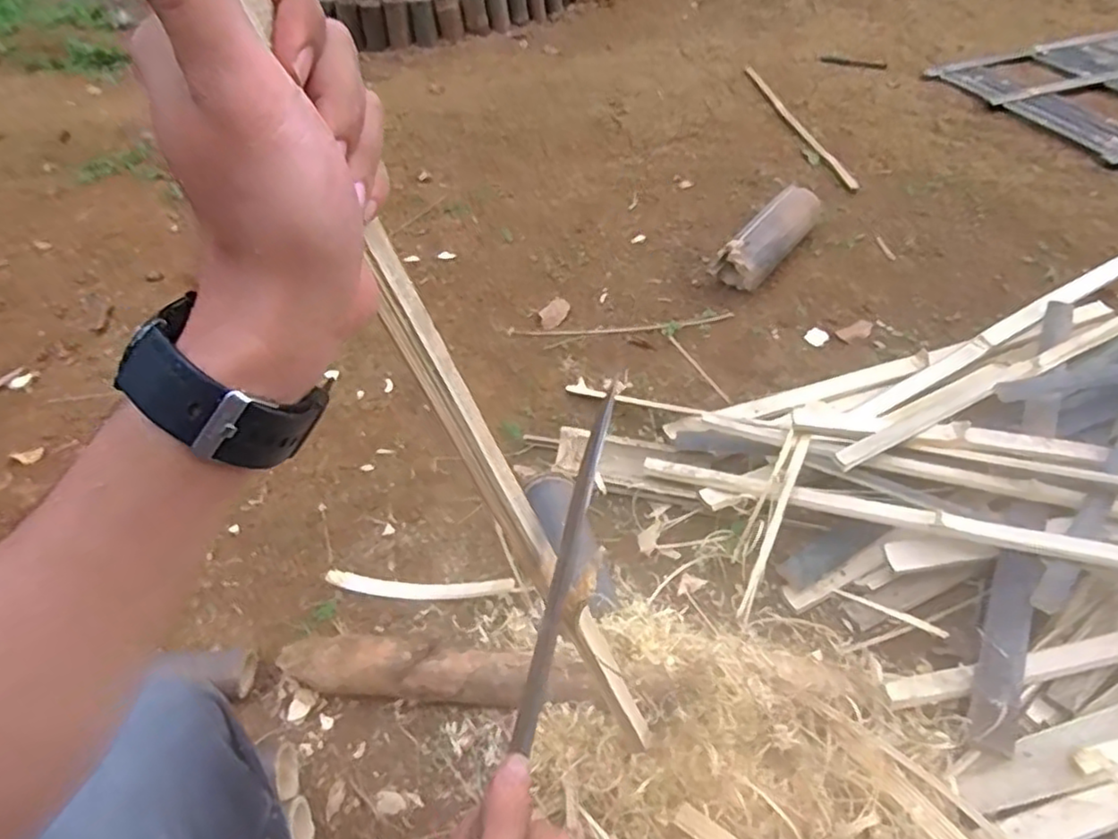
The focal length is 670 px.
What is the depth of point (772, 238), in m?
1.429
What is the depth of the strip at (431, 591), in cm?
93.0
